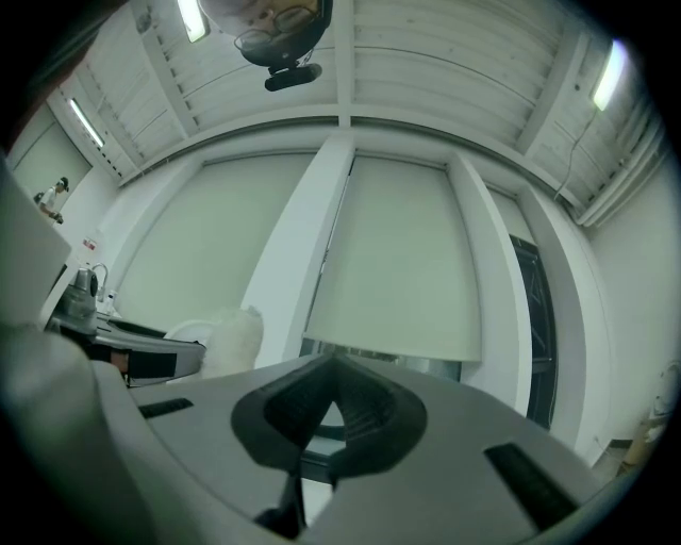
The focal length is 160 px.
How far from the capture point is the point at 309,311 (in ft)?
2.12

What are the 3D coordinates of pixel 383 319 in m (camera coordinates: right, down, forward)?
(0.181, 0.181, 0.616)

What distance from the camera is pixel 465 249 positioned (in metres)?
0.75

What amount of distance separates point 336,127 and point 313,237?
3.923 ft

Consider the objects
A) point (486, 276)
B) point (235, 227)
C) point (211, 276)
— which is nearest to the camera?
point (486, 276)

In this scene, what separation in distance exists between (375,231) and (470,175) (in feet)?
2.63

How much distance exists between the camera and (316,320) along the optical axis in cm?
63.0

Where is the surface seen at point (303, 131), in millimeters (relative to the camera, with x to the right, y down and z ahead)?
(-293, -1218, 1084)

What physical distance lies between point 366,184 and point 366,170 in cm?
18.8

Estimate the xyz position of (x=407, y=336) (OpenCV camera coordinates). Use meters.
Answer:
(0.271, 0.246, 0.581)

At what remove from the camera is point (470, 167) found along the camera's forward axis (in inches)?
32.36

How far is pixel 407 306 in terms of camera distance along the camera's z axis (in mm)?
636

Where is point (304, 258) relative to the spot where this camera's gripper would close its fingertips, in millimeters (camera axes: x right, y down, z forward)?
(-115, -113, 469)

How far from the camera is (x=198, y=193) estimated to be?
1.10 meters

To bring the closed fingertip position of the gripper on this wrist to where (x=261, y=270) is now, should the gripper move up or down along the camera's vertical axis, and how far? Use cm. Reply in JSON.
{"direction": "up", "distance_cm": 6.6}

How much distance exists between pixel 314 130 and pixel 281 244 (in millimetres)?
1181

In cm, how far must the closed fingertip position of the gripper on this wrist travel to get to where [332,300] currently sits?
55.9

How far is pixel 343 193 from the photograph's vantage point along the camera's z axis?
931 mm

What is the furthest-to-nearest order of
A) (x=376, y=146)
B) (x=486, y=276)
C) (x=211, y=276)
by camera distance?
(x=376, y=146) → (x=211, y=276) → (x=486, y=276)

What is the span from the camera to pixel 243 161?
1.27 m

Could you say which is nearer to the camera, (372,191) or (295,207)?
(295,207)

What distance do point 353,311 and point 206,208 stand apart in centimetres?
131.6

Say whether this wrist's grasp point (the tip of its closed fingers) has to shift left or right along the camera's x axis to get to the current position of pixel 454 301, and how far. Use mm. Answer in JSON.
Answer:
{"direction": "right", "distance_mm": 534}

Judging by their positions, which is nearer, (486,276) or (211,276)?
(486,276)

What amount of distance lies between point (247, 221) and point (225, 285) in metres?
0.42

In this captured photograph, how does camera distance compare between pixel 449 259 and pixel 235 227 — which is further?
pixel 235 227

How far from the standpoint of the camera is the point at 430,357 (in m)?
0.54
